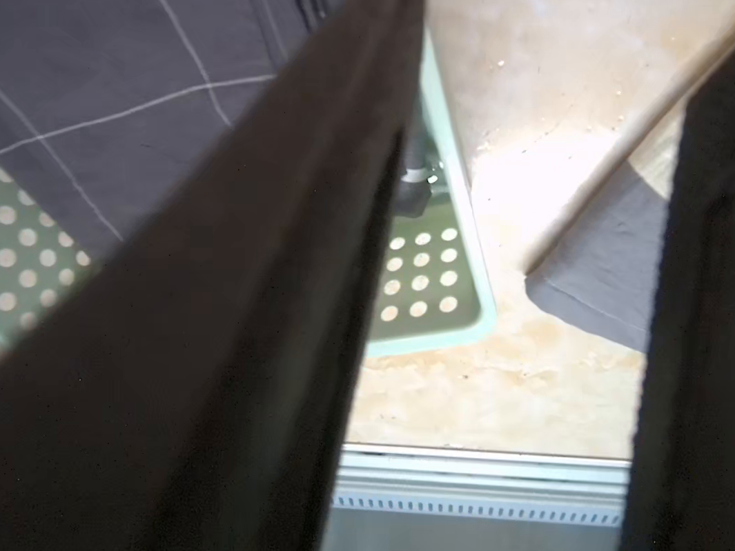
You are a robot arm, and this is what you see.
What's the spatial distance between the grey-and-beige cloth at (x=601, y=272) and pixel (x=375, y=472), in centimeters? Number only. 29.6
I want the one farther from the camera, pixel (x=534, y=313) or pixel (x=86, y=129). pixel (x=534, y=313)
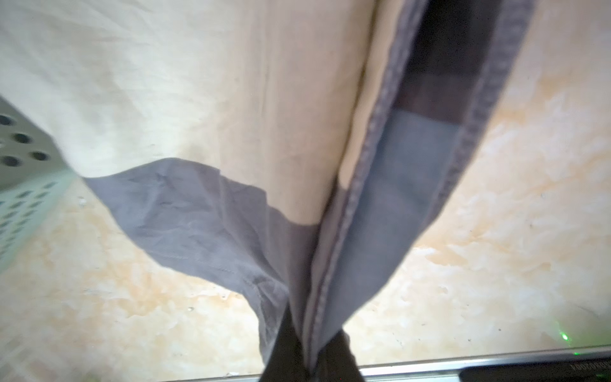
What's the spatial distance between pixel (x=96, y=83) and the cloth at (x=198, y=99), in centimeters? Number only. 7.1
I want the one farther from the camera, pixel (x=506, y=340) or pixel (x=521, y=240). pixel (x=506, y=340)
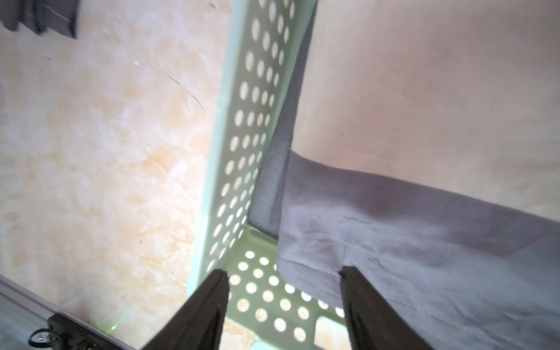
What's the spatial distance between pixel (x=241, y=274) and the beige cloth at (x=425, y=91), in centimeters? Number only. 17.3
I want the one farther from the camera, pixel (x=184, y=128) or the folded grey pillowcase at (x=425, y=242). pixel (x=184, y=128)
